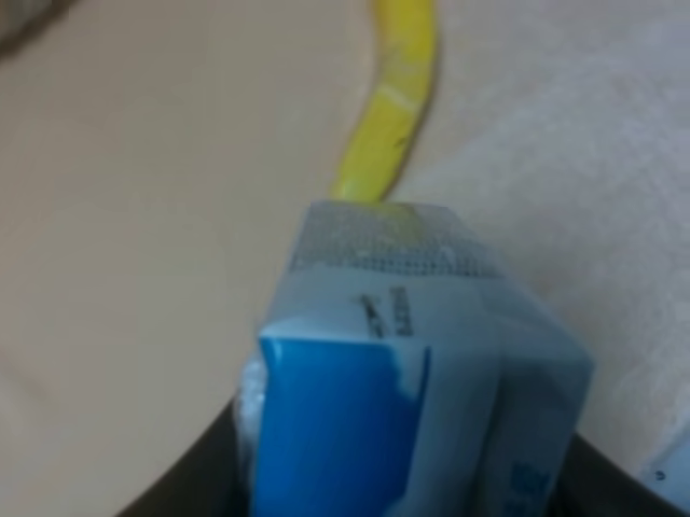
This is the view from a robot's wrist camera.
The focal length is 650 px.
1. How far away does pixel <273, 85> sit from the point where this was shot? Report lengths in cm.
Roughly 36.7 cm.
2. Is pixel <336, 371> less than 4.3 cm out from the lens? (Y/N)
N.
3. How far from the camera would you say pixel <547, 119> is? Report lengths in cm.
Roughly 39.9 cm.
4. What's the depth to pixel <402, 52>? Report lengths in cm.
Roughly 37.0 cm.
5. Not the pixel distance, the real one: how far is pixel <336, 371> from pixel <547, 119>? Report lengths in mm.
Roughly 367 mm.
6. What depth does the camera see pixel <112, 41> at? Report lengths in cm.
Roughly 34.7 cm.
